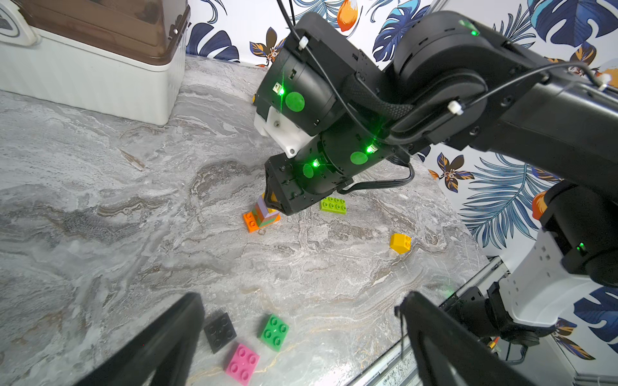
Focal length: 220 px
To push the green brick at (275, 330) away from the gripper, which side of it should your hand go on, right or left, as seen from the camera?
Right
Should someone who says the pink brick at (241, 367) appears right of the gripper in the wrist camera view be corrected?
Yes
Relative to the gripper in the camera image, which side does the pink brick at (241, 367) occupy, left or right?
Left
